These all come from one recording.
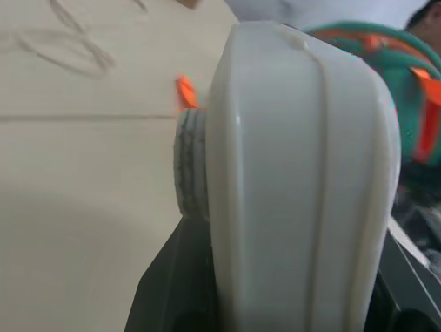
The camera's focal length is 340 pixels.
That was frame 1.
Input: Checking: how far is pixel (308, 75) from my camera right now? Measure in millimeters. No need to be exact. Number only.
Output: 60
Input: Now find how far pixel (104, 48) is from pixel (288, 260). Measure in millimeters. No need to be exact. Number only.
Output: 374
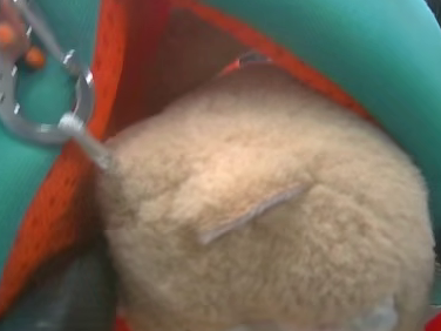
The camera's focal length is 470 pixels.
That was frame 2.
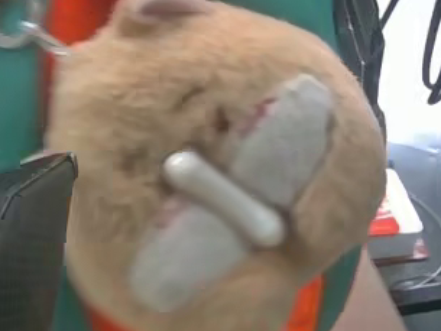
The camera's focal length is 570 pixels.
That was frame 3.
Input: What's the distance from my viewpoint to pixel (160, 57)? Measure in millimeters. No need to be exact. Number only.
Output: 106
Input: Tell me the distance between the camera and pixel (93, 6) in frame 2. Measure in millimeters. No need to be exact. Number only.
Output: 74
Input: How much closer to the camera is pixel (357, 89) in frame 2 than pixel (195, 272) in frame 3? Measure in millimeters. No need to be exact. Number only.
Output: 27
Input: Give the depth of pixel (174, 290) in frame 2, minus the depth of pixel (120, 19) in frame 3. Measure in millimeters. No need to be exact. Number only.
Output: -37
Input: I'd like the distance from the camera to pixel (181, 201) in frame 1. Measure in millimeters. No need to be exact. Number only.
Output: 68
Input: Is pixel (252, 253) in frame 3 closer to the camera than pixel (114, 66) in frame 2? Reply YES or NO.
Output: NO.
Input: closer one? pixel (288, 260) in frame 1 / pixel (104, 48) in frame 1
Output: pixel (288, 260) in frame 1
